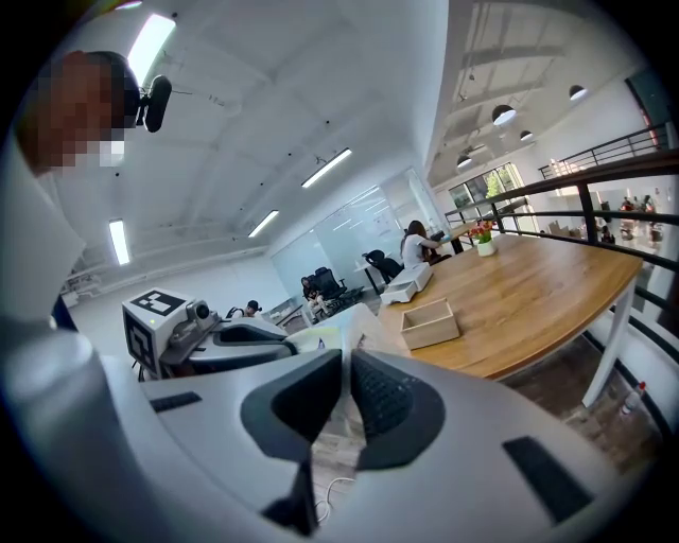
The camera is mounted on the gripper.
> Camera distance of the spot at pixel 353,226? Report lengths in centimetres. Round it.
Roughly 413 centimetres
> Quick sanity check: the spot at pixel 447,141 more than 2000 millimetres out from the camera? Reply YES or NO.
YES
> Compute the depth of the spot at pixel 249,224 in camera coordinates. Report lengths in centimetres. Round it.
Roughly 475 centimetres
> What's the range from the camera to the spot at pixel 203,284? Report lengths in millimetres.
Roughly 3369 millimetres
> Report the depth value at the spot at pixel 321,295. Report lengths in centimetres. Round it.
Roughly 371 centimetres
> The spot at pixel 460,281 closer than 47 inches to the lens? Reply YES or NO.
YES
